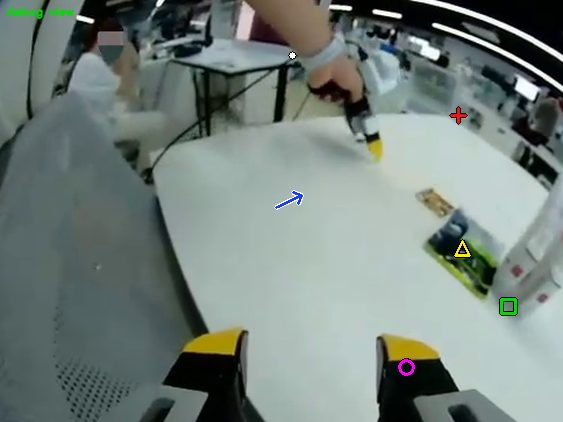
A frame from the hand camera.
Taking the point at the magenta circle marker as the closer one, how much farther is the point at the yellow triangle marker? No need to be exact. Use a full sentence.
Seen from the camera, the point at the yellow triangle marker lies further off than the point at the magenta circle marker by about 0.21 m.
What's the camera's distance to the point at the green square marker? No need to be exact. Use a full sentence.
The depth of the point at the green square marker is 0.21 m.
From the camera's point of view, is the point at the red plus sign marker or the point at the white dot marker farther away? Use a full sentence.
When the point at the white dot marker and the point at the red plus sign marker are compared by camera distance, the farther is the point at the red plus sign marker.
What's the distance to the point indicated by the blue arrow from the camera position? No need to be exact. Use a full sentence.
The range from the camera to the point indicated by the blue arrow is 0.34 m.
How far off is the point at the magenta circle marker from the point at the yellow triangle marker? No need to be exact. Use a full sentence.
The direct distance between the point at the yellow triangle marker and the point at the magenta circle marker works out to 0.30 m.
